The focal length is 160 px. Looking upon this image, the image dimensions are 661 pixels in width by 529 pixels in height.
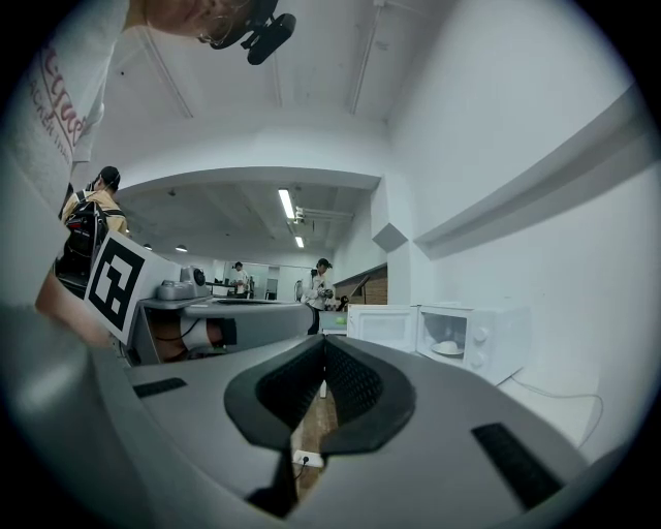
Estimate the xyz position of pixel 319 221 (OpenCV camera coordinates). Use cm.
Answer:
(-24.8, -111.4, 457.8)

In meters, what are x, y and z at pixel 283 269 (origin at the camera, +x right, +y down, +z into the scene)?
(-1.646, 0.380, 5.648)

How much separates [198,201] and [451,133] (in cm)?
548.7

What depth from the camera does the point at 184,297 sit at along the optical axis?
10.4 centimetres

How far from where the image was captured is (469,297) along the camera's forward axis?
71.0 cm

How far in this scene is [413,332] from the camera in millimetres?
682

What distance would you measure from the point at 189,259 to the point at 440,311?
7419mm

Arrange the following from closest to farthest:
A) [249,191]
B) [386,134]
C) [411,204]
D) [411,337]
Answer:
1. [411,337]
2. [411,204]
3. [386,134]
4. [249,191]

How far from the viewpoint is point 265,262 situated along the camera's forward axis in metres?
5.358

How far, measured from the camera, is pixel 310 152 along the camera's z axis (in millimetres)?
1371

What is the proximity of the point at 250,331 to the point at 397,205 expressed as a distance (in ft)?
4.500

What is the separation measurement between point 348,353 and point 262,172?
5.599ft

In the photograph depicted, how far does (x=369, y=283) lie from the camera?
2.756 metres

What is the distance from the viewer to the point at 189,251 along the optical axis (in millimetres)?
5056

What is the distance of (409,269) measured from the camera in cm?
110.4

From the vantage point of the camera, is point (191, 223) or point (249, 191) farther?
point (191, 223)

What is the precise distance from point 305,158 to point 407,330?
5.248ft

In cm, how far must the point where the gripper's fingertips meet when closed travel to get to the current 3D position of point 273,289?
582.9

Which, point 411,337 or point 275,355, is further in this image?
point 411,337

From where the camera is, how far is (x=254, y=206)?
13.191 ft

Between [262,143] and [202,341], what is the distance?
1912 millimetres

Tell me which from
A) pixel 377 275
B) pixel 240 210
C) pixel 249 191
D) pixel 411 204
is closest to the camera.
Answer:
pixel 411 204

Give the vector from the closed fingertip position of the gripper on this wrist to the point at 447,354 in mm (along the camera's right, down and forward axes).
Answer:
(509, 350, 393)

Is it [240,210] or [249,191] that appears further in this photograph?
[240,210]

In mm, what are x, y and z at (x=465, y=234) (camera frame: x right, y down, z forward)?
(845, -153, 774)

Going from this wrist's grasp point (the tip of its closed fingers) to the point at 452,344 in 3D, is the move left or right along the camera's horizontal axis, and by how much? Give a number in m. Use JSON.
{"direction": "right", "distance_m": 0.551}

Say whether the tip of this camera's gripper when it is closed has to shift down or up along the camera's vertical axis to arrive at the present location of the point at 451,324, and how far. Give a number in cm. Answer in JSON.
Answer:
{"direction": "down", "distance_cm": 31.8}
